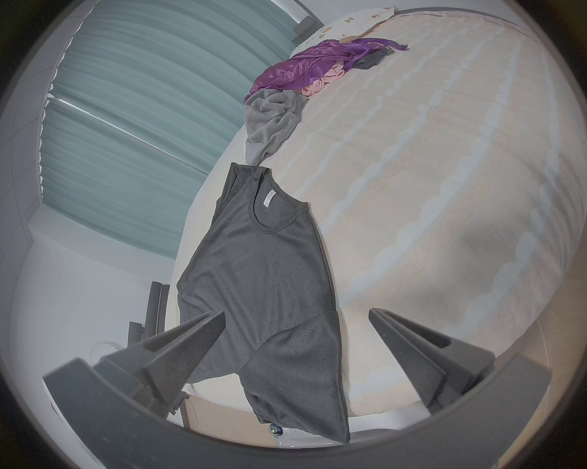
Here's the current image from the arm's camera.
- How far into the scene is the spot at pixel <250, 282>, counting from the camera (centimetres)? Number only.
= 23.4
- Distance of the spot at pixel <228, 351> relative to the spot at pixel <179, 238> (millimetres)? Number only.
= 2393
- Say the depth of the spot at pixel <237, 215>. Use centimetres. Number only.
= 34.7
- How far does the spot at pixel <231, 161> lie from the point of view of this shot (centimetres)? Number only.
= 69.4
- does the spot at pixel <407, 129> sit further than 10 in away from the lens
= no
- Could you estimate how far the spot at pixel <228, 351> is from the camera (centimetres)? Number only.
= 21.6
